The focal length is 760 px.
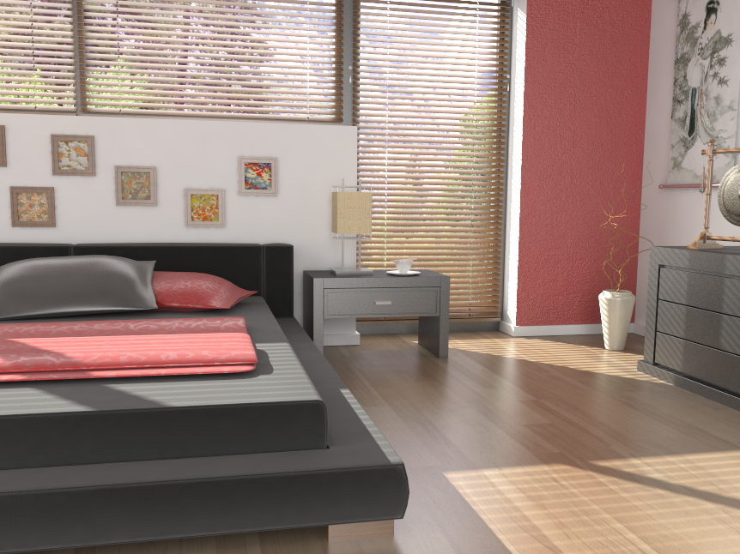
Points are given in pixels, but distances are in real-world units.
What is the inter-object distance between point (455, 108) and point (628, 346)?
173 cm

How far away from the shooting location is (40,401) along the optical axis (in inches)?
73.1

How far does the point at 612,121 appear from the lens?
15.0 feet

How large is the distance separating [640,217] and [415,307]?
1.73m

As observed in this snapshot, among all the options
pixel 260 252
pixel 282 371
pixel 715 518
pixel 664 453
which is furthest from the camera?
pixel 260 252

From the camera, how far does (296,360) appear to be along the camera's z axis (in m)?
2.35

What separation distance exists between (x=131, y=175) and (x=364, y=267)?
54.7 inches

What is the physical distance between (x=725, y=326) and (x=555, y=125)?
6.03ft

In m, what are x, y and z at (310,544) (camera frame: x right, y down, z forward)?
(-0.14, 0.63, 1.77)

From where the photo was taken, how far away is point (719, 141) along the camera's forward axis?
3.90m

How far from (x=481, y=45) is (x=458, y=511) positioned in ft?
10.8

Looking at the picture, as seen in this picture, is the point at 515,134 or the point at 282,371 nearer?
the point at 282,371

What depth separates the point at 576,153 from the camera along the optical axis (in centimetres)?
453

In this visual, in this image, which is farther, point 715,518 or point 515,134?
point 515,134

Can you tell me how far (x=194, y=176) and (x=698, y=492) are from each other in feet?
9.40

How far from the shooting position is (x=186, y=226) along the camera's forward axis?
13.1 ft

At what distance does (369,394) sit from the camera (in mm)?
3169

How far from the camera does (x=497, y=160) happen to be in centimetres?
462

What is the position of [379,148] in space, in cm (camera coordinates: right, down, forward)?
(6, -76, 452)

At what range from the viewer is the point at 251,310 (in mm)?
3415

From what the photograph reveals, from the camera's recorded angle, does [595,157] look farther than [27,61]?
Yes

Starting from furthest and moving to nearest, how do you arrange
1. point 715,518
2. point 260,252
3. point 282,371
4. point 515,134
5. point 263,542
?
point 515,134 → point 260,252 → point 282,371 → point 715,518 → point 263,542

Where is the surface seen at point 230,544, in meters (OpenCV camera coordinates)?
(-0.33, 0.63, 1.78)
